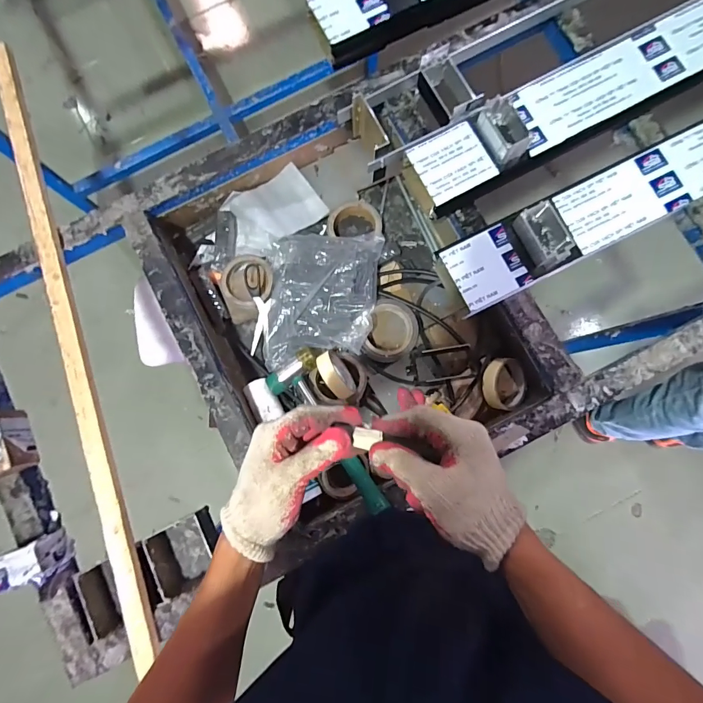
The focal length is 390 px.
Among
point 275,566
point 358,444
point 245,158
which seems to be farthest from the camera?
point 245,158

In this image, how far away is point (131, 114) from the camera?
1.577 metres

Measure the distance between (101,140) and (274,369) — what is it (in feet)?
5.212

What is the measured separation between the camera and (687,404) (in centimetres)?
89.0

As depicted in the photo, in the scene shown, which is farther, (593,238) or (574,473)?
(574,473)

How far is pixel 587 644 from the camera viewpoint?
29.1cm

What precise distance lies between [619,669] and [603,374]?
1.379 feet

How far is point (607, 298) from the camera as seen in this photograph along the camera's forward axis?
143.4 cm

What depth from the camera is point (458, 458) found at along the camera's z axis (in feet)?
1.054

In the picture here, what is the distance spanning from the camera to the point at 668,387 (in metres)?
0.949

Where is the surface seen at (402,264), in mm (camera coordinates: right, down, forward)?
(95, -164, 737)

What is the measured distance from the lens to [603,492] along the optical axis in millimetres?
1390

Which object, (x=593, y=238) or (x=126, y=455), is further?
(x=126, y=455)

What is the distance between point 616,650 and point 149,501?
1345 millimetres

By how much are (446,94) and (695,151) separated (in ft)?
1.313

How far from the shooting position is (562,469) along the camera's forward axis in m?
1.371

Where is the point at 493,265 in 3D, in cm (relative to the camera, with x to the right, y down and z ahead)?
(20.7, -12.6, 57.4)

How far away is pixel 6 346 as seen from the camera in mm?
1411

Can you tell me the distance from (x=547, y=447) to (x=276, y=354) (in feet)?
3.651

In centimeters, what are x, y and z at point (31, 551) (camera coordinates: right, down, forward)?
(-43.7, 27.3, 53.7)

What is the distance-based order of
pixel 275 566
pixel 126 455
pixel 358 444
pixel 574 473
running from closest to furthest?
pixel 358 444 → pixel 275 566 → pixel 126 455 → pixel 574 473

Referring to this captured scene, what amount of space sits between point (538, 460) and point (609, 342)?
1.860 ft

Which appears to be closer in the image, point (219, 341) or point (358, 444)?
point (358, 444)
